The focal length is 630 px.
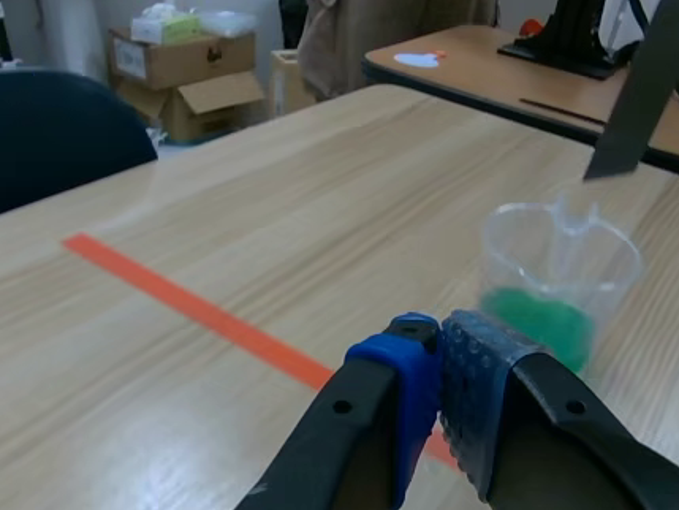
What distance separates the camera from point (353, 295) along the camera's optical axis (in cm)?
45.1

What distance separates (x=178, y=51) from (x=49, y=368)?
2.000m

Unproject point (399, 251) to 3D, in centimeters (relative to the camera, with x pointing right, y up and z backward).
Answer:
(5.0, 0.3, -50.9)

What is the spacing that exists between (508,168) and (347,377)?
1.996 feet

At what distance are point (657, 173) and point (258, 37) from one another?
7.131 feet

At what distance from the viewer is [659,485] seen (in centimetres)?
6.7

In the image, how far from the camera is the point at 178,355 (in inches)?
15.04

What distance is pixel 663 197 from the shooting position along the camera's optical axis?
63.5cm

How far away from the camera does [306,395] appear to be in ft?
1.185

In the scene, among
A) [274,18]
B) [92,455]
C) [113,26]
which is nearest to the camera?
[92,455]

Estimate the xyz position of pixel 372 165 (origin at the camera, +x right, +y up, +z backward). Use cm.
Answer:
(3.5, 9.0, -64.4)

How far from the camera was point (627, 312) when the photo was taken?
453 millimetres

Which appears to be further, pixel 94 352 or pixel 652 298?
pixel 652 298

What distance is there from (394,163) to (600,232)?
30.2 centimetres

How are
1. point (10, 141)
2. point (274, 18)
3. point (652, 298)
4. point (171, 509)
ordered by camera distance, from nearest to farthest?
point (171, 509), point (652, 298), point (10, 141), point (274, 18)

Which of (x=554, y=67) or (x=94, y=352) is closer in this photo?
(x=94, y=352)

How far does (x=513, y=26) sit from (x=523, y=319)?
4.588ft

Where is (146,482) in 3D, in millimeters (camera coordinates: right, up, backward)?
(-95, -112, -303)

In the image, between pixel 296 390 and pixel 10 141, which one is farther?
pixel 10 141

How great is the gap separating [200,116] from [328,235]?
193.5cm

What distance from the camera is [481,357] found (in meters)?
0.106

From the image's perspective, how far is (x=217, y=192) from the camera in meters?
0.567

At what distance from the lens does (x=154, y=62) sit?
7.027 feet
